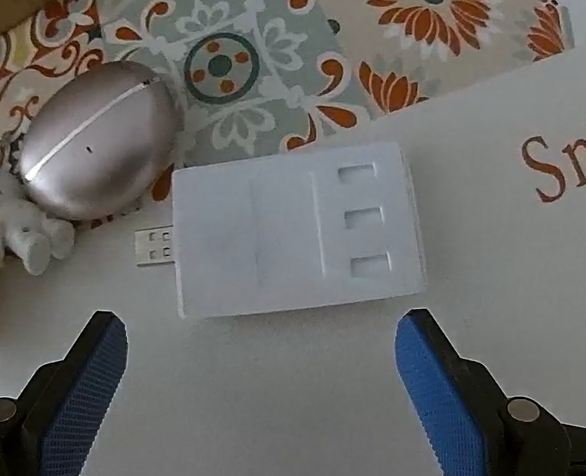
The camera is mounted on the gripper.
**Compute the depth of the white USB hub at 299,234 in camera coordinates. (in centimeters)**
13.6 cm.

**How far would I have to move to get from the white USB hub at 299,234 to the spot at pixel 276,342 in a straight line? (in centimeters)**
3.7 cm.

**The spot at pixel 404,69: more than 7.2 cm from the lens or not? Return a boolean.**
True

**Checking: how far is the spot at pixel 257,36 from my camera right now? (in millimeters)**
167 mm.

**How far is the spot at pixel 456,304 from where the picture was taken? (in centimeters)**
14.2 cm.

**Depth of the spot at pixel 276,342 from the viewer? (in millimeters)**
147 mm.

